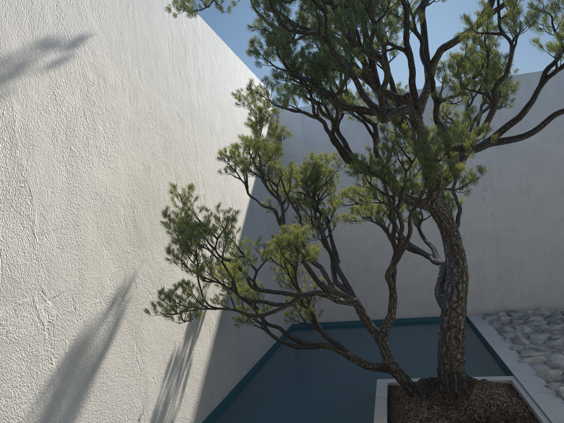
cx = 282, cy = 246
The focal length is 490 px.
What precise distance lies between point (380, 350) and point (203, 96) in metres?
2.34

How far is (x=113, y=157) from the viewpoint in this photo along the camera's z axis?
2.48 meters

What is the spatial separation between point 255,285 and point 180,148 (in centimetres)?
118

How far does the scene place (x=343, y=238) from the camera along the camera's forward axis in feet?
20.1

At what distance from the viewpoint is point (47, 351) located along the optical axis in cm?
190

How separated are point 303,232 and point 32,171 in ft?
4.33

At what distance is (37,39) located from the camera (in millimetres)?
1996

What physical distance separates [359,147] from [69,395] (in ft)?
15.7

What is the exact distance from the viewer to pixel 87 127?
2282mm

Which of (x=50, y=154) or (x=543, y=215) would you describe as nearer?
(x=50, y=154)

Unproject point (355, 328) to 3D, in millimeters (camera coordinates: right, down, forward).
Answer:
(895, 995, 5933)

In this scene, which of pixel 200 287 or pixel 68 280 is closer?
pixel 68 280

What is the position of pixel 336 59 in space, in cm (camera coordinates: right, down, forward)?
(25, -85, 221)

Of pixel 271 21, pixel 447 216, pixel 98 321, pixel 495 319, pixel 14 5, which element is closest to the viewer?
pixel 14 5

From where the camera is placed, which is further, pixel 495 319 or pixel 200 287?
pixel 495 319

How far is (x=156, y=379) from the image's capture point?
2.71 meters

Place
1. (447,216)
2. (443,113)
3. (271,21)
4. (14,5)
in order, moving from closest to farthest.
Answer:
(14,5) → (271,21) → (447,216) → (443,113)

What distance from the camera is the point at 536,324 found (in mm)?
4998

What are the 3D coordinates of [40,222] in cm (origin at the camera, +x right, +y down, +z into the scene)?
(-95, -10, 192)

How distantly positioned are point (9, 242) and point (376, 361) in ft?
11.4

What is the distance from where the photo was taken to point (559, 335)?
4577 millimetres

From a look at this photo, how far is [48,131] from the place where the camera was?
201 centimetres

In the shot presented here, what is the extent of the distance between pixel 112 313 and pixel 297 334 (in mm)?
3762
